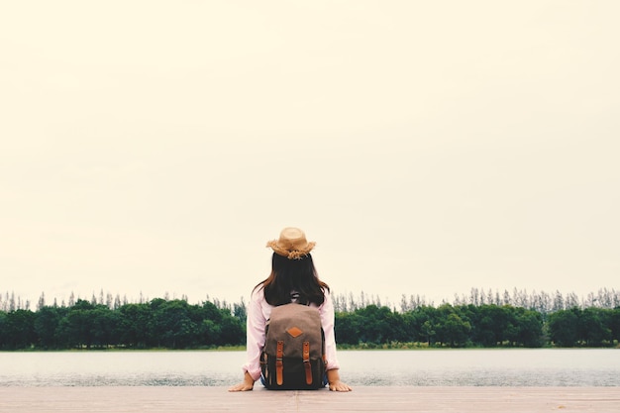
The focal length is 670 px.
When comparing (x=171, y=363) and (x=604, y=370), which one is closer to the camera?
(x=604, y=370)

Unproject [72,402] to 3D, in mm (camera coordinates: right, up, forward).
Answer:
(-1903, -1573, 5379)

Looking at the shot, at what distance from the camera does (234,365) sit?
213ft

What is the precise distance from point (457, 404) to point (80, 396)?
3.15 meters

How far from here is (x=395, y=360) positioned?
254 ft

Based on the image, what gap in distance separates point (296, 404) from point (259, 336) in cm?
147

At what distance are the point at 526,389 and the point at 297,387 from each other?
210 centimetres

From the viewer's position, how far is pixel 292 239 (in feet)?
20.3

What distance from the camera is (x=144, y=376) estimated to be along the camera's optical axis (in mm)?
47438

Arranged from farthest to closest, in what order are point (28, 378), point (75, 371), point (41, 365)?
point (41, 365)
point (75, 371)
point (28, 378)

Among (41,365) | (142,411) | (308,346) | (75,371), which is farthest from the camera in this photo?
(41,365)

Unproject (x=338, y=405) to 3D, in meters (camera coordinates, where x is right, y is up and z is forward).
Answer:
(0.21, -1.47, 4.96)

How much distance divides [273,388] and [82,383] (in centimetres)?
3738

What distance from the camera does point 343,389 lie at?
603 centimetres

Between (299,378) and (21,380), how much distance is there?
41716 millimetres

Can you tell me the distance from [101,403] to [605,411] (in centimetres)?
378

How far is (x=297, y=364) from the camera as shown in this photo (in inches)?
234

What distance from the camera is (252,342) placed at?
21.0 ft

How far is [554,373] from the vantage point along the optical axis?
160ft

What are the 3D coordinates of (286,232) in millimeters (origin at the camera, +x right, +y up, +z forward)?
(-216, -239, 6215)

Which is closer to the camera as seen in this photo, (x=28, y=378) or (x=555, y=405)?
(x=555, y=405)

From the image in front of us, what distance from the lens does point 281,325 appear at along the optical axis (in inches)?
233

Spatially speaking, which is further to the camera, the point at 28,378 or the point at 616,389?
the point at 28,378
